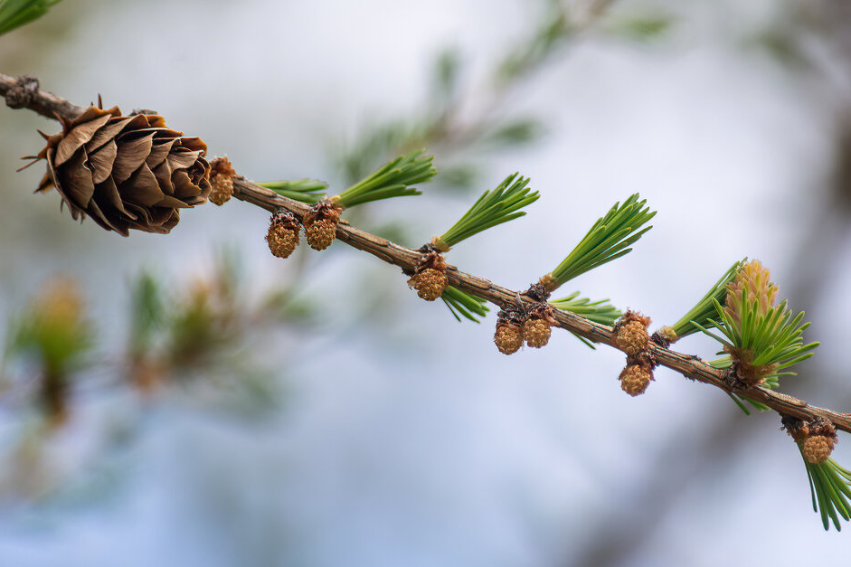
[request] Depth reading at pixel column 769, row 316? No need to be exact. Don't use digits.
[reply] twelve centimetres
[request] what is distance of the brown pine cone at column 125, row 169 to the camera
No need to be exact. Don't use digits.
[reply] twelve centimetres
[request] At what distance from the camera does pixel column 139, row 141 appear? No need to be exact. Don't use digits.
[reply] twelve centimetres
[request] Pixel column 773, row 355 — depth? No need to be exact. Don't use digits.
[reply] twelve centimetres
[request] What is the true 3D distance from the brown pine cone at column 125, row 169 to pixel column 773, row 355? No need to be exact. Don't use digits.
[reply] eleven centimetres
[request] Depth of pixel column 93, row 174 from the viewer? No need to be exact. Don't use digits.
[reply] twelve centimetres
